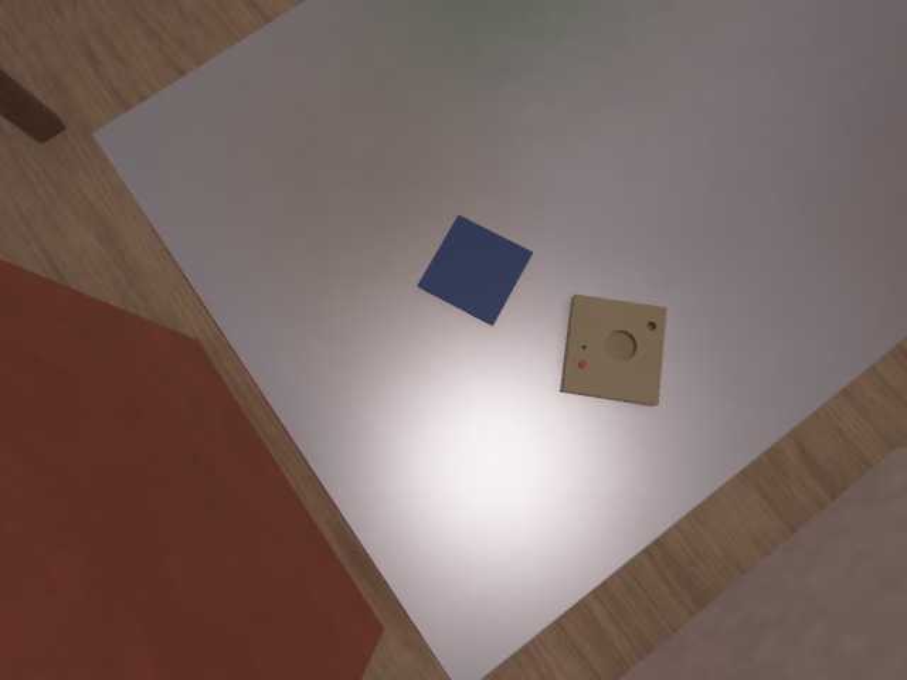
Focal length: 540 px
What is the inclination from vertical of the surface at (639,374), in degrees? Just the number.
90
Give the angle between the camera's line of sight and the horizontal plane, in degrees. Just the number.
78
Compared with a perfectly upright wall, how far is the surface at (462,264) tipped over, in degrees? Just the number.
90
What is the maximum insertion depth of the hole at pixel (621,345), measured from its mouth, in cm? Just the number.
1
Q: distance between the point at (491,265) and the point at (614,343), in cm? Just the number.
15
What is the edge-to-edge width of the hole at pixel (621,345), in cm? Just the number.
3
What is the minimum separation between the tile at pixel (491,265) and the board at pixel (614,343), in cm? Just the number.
6
